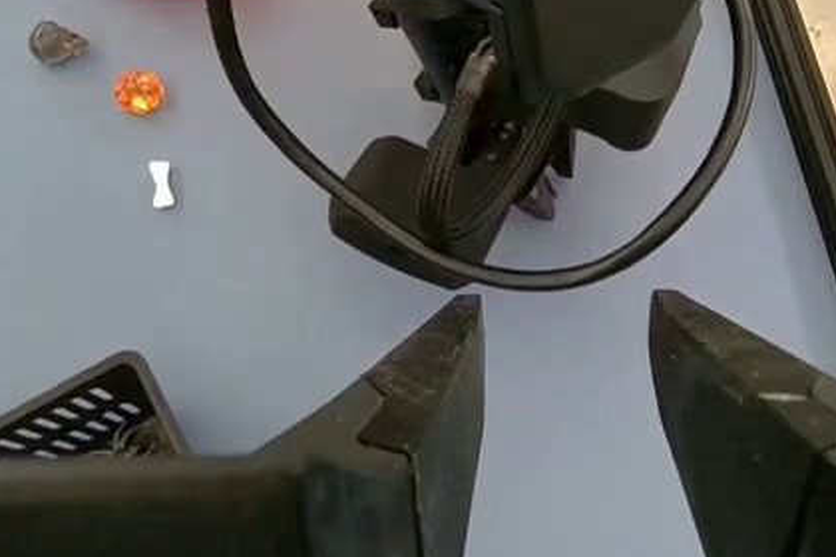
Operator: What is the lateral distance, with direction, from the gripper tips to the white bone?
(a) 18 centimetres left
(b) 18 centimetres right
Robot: a
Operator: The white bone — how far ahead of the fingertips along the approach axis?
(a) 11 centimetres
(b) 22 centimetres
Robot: b
